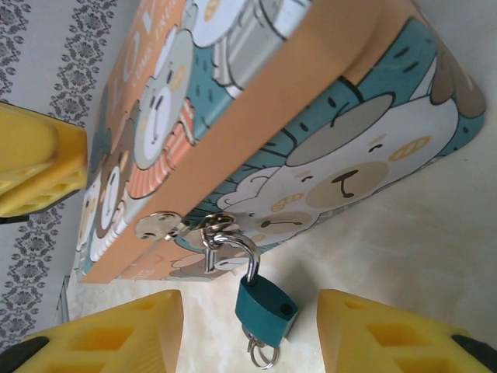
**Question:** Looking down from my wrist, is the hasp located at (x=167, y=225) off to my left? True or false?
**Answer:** True.

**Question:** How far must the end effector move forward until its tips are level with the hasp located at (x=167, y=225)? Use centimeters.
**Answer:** 1.8 cm.

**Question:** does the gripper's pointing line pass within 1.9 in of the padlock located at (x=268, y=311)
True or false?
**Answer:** True.

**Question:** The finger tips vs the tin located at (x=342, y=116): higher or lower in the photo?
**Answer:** Lower.

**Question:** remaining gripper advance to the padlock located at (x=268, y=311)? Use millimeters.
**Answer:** 14 mm.

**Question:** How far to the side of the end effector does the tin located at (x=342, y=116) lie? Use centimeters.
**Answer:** 2.1 cm to the right.

